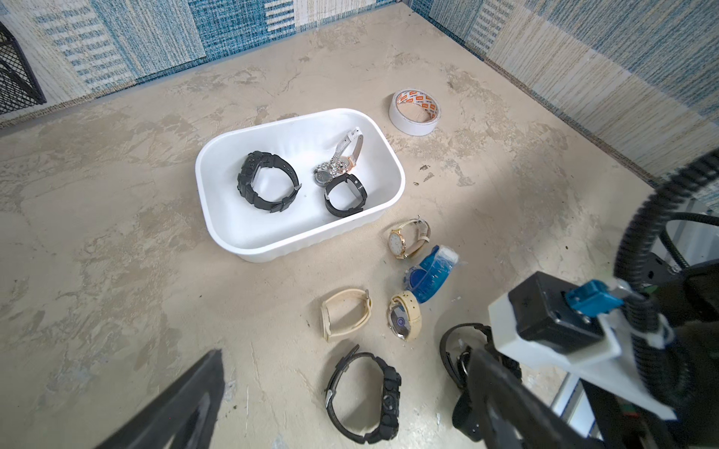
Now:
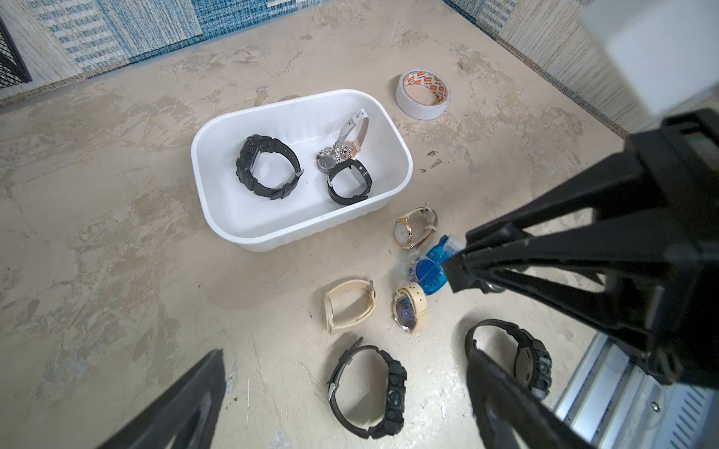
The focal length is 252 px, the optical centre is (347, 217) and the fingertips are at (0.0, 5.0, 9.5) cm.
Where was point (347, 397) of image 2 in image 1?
[344, 404]
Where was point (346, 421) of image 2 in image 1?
[343, 428]
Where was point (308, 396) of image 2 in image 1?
[306, 404]
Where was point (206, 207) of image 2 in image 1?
[209, 220]
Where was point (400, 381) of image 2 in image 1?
[394, 386]
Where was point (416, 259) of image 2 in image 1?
[410, 268]
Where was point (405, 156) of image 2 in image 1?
[398, 170]
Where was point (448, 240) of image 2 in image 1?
[439, 249]
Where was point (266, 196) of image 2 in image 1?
[265, 209]
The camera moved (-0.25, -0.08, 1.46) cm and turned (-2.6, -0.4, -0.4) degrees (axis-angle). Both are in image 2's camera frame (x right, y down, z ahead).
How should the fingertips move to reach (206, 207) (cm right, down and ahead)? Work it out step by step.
Match in image 1: (209, 220)
Lens distortion: small
Corrected for the turn = (209, 220) rotated by (2.6, 0.4, 0.4) degrees = (211, 208)
Shift in x = 211 - 206 = 5 px, too small to triangulate
Depth ~ 25.1 cm
Right of the camera = (x - centre x) * depth / focal length = (206 - 347) * 25.1 / 252 = -14.0 cm
Down from the camera = (y - centre y) * depth / focal length = (207 - 217) * 25.1 / 252 = -1.0 cm
Offset = (right, down, depth) - fingertips = (-14.0, -1.0, 25.1) - (0.0, 5.0, 9.5) = (-14.0, -6.0, 15.6) cm
If I closed now, would that point be between the fingertips? no
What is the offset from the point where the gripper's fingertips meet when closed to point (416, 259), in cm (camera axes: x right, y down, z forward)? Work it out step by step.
Match in image 1: (410, 268)
Lens distortion: small
Corrected for the turn = (410, 268) rotated by (2.6, 0.4, 0.4) degrees = (411, 257)
Shift in x = 411 - 416 = -5 px, too small to triangulate
Depth ~ 31.2 cm
Right of the camera ~ 8.6 cm
Down from the camera ~ 4.9 cm
Offset = (right, down, depth) - fingertips = (8.6, 4.9, 31.2) - (0.0, 5.0, 9.5) = (8.6, -0.1, 21.7) cm
If I closed now, would that point be between the fingertips? no
